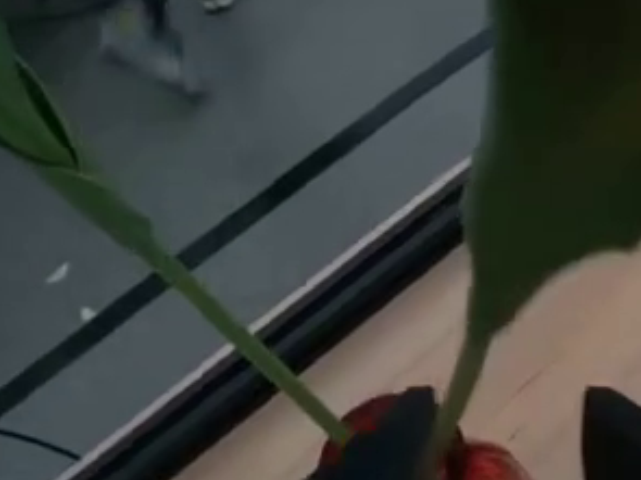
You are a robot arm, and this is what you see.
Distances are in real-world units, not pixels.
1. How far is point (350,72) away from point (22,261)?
about 0.94 metres
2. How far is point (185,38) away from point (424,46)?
about 0.79 metres
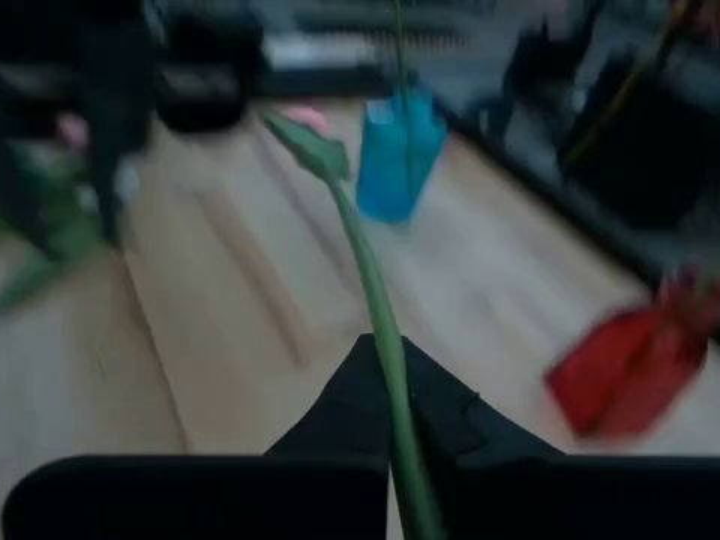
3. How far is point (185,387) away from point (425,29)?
about 4.07 metres
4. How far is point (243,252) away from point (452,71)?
about 3.26 metres
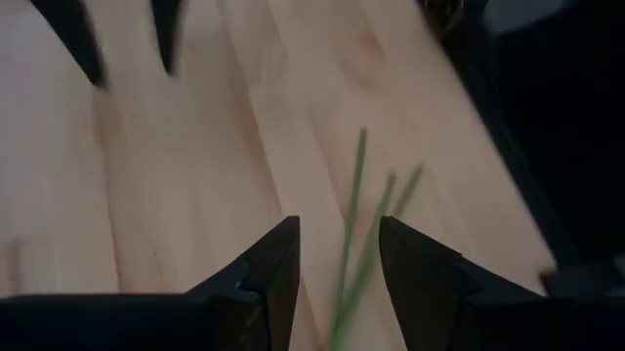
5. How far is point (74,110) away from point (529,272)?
about 0.43 metres
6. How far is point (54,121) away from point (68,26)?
about 0.16 metres
